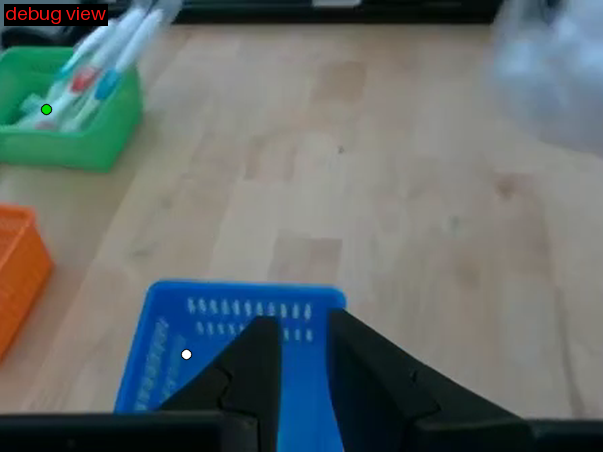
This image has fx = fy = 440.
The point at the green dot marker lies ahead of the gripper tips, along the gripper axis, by 12 inches.
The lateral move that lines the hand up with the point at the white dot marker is 2 inches to the left.
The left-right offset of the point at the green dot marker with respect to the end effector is 8 inches to the left.
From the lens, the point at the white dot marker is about 11 inches away.
